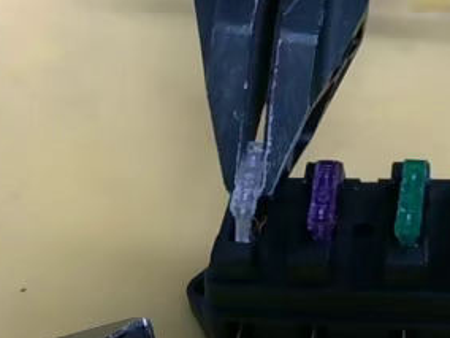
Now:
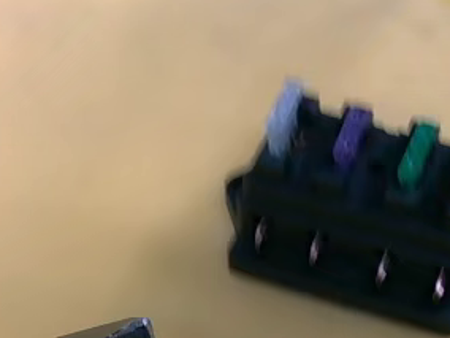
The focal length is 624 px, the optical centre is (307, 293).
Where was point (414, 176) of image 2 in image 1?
[415, 231]
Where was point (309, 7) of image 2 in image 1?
hidden
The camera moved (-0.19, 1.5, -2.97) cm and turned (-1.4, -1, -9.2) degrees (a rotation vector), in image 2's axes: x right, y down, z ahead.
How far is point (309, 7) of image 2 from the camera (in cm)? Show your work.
In image 1: hidden, so can't triangulate
Estimated depth: about 23.1 cm
